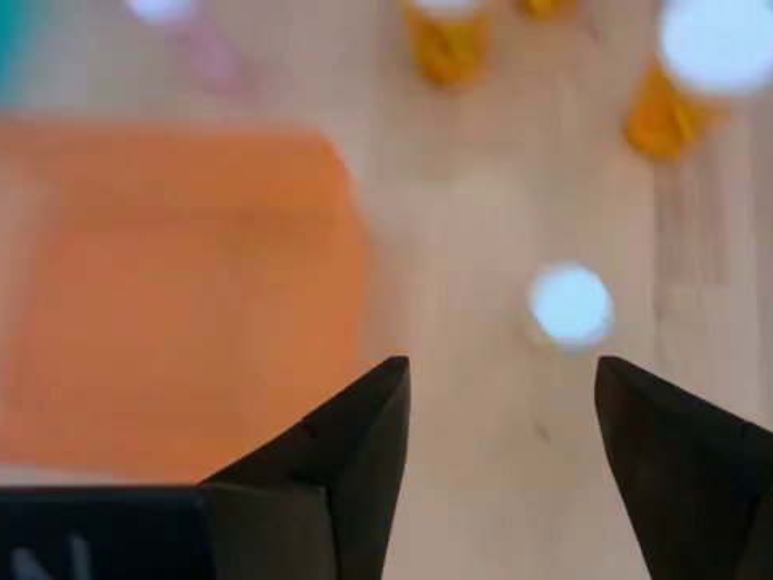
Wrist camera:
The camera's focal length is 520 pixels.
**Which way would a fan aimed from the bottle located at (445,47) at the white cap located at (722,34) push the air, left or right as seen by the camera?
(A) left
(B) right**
(B) right

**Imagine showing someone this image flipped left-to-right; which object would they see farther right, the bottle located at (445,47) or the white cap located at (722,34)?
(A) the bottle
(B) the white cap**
(A) the bottle

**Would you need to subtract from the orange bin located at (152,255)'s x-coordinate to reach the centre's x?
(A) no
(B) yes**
(A) no

